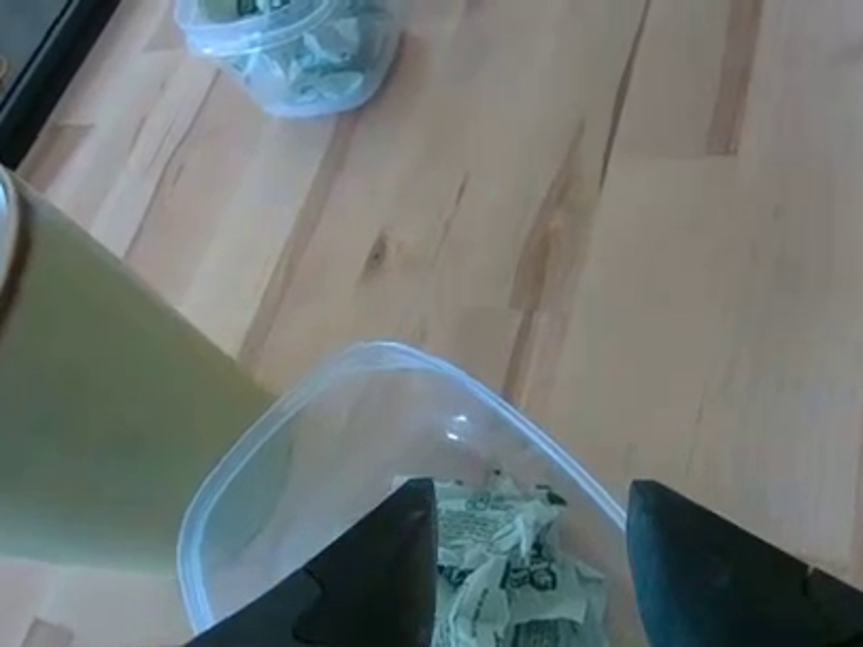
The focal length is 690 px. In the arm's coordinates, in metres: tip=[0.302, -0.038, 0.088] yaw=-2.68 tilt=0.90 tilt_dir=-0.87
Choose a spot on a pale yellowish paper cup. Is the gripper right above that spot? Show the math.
Pale yellowish paper cup: at (20, 407)
Going straight down, the gripper lands at: (599, 611)
Gap right in the image ≈ -0.111 m
Gap up in the image ≈ 0.032 m
Image right, in the arm's axes = (cos(yaw), sin(yaw)) = (cos(-2.68), sin(-2.68)) = (-0.895, -0.445)
Image up, in the arm's axes = (-sin(yaw), cos(yaw)) = (0.445, -0.895)
Move = gap right × image right + gap up × image up = -0.111 × (-0.895, -0.445) + 0.032 × (0.445, -0.895) = (0.114, 0.021) m
Target = tip + move = (0.302, -0.038) + (0.114, 0.021) = (0.416, -0.017) m
Length of the move = √(0.114² + 0.021²) = 0.116 m
Lined up (within 0.02 m)? 0.116 ≥ 0.02, so no
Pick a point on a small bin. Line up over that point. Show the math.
Small bin: at (307, 50)
Going straight down, the gripper lands at: (599, 611)
Gap right in the image ≈ -0.095 m
Gap up in the image ≈ 0.222 m
Image right, in the arm's axes = (cos(yaw), sin(yaw)) = (cos(-2.68), sin(-2.68)) = (-0.895, -0.445)
Image up, in the arm's axes = (-sin(yaw), cos(yaw)) = (0.445, -0.895)
Move = gap right × image right + gap up × image up = -0.095 × (-0.895, -0.445) + 0.222 × (0.445, -0.895) = (0.184, -0.156) m
Target = tip + move = (0.302, -0.038) + (0.184, -0.156) = (0.486, -0.194) m
Length of the move = √(0.184² + (-0.156)²) = 0.241 m
Lined up already (within 0.02 m)? 0.241 ≥ 0.02, so no
